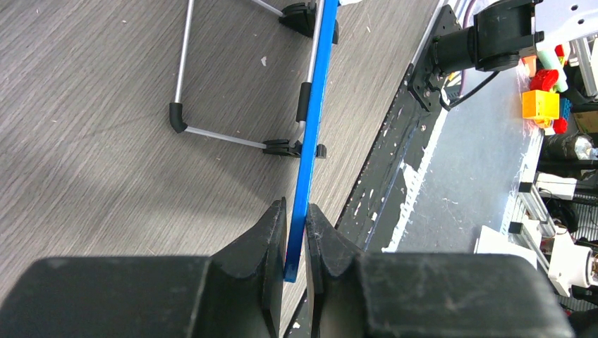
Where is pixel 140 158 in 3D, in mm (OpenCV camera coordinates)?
(-133, -10, 255)

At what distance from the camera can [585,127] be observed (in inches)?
118.89

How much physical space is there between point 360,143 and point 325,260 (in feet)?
1.16

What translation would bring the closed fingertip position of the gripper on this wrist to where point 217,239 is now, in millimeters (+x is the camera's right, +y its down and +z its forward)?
(-77, 49, 147)

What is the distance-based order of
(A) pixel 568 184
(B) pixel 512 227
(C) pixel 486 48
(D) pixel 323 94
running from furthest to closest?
(A) pixel 568 184 → (B) pixel 512 227 → (C) pixel 486 48 → (D) pixel 323 94

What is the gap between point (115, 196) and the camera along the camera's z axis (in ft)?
0.80

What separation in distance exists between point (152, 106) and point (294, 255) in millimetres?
206

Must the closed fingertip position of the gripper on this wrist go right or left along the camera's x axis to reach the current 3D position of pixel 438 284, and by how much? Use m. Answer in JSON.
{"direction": "right", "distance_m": 0.017}

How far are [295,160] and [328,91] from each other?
10.1 cm

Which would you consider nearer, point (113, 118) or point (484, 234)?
point (113, 118)

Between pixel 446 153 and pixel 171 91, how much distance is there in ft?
1.56

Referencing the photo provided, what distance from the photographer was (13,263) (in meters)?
0.21

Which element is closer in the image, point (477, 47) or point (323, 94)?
point (323, 94)

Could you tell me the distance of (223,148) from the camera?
0.30 m

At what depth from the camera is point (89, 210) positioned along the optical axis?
0.768 feet

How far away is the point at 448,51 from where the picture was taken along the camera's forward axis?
0.48 meters

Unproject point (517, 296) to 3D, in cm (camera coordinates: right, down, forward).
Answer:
(2.2, 1.3, 3.0)

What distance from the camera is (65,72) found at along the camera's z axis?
0.22m

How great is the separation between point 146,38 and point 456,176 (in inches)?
21.61

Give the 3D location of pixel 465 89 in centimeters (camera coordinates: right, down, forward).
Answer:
(32.9, -16.0, 59.6)

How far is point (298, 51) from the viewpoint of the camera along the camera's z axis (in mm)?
352

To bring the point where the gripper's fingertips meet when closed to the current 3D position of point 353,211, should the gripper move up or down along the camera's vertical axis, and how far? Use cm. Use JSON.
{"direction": "down", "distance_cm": 3.7}

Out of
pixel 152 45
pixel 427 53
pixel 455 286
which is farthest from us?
pixel 427 53

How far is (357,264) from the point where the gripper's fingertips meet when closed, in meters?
0.12

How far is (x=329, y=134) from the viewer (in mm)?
382

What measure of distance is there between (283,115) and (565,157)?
3725mm

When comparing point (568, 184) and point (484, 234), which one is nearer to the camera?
point (484, 234)
